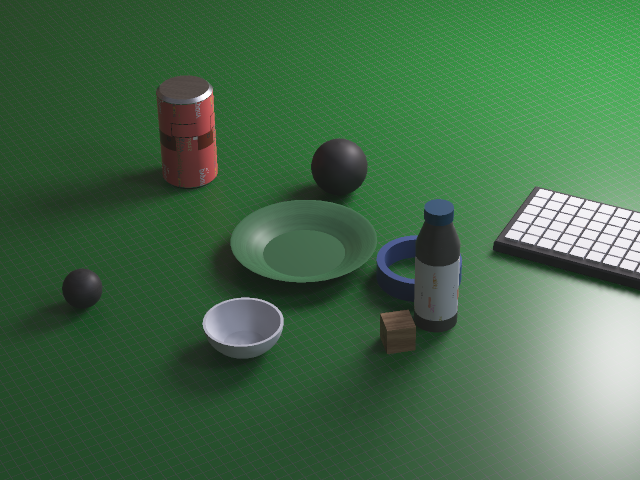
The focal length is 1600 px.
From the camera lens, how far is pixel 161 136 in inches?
74.34

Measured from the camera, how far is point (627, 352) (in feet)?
5.392

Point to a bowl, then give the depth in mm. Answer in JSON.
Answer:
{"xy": [243, 327], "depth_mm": 1678}

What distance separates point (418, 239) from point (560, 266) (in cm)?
21.2

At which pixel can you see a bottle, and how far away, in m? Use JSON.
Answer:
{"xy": [437, 269], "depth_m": 1.630}

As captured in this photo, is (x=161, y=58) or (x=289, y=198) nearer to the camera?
(x=289, y=198)

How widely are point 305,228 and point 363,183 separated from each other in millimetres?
123

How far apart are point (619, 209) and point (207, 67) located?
0.628 meters

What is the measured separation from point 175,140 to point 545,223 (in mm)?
439

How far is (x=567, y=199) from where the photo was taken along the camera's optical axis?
1.857m

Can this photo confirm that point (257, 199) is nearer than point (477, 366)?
No

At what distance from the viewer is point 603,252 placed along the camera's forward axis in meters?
1.763

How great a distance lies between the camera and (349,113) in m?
2.058

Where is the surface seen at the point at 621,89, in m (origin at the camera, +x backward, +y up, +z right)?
(-2.100, 0.197, 0.395)

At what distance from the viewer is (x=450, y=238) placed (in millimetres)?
1620

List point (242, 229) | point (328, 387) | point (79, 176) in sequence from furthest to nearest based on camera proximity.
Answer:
point (79, 176), point (242, 229), point (328, 387)

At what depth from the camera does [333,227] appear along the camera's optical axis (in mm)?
1826

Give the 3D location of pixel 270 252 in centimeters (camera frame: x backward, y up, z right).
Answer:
(-179.4, -1.4, -5.5)

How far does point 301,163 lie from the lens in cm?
195.8
